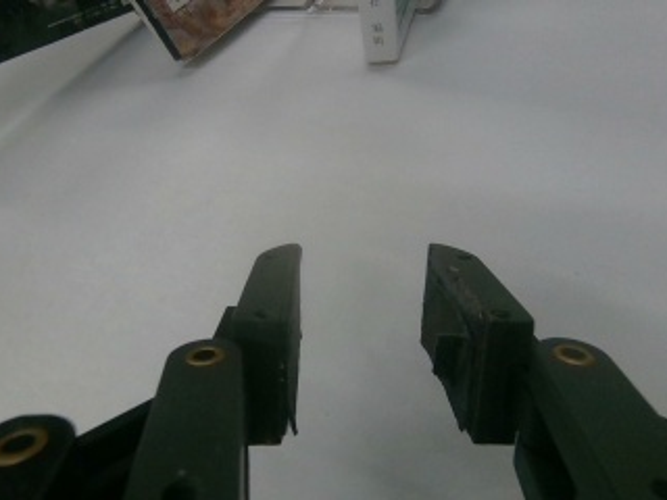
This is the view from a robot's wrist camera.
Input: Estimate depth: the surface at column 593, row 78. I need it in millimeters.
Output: 184
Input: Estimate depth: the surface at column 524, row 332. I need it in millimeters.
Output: 71
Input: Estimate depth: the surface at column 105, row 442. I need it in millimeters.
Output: 61
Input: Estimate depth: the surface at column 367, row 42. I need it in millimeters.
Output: 215
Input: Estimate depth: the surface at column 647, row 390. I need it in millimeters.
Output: 117
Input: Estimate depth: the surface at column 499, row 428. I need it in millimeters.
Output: 75
